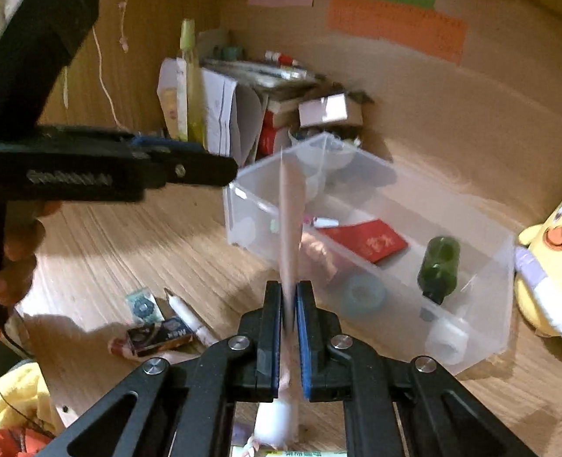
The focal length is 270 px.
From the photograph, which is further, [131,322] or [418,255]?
[418,255]

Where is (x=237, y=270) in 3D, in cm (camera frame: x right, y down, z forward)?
(-4.2, 4.0, 25.5)

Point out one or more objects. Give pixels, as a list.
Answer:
- clear bin [455,212]
- pink tube [289,212]

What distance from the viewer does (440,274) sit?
0.21 metres

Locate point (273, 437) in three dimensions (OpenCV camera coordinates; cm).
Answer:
(-0.5, 12.7, 12.9)

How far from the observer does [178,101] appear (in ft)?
1.20

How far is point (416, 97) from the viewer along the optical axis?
1.019ft

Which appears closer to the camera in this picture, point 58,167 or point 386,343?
point 58,167

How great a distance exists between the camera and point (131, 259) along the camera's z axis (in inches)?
9.81

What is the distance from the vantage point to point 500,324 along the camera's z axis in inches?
5.56

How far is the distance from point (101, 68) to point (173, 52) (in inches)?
5.88

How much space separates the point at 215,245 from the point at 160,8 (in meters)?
0.45

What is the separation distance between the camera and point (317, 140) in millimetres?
306

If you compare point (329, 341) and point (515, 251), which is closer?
point (329, 341)

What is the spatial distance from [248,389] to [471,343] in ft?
0.52

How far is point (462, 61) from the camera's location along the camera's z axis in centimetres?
23.9

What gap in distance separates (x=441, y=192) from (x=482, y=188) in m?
0.12

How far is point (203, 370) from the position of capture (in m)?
0.06
